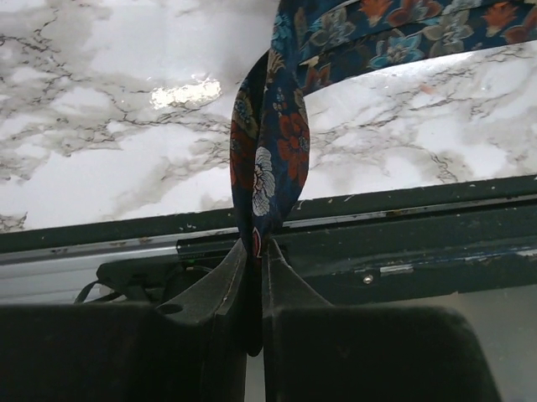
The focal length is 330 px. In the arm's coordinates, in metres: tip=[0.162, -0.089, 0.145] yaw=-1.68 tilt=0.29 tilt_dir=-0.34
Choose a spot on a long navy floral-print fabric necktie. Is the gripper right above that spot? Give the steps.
Long navy floral-print fabric necktie: pixel (327, 42)
Going straight down, the gripper lands at: (251, 132)
Gap right in the picture: about 0.053 m
Gap up in the picture: about 0.067 m
Picture right, in the arm's axes = (cos(yaw), sin(yaw)) = (cos(-1.68), sin(-1.68)) = (-0.109, -0.994)
Picture up, in the arm's axes = (-sin(yaw), cos(yaw)) = (0.994, -0.109)
Move = gap right * picture right + gap up * picture up = 0.053 * (-0.109, -0.994) + 0.067 * (0.994, -0.109) = (0.061, -0.060) m
Target = tip + move = (0.162, -0.089) + (0.061, -0.060) = (0.223, -0.149) m
Length of the move = sqrt(0.061^2 + (-0.060)^2) = 0.086 m
Lined up (within 0.02 m)? 0.086 >= 0.02, so no
